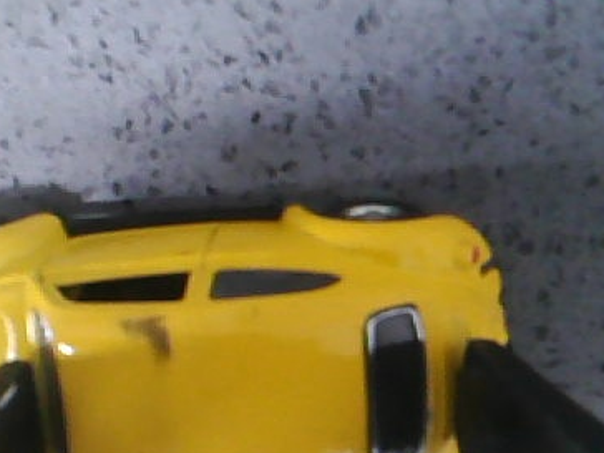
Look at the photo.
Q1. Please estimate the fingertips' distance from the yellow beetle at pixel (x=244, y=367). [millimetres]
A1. 11 millimetres.

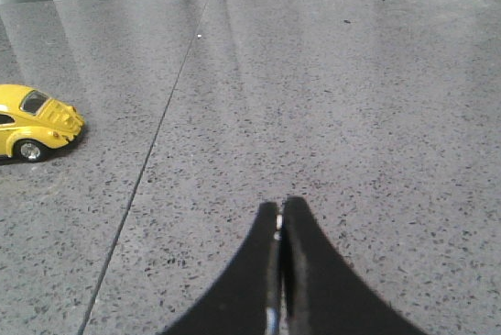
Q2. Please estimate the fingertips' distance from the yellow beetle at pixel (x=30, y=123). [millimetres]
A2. 227 millimetres.

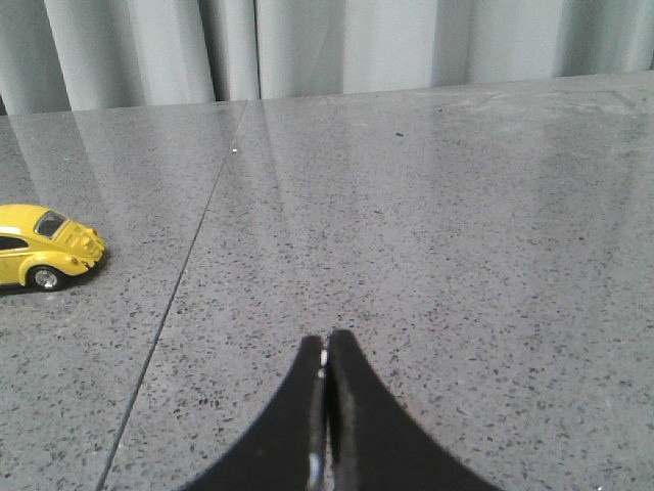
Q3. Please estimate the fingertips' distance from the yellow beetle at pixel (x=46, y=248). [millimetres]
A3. 227 millimetres.

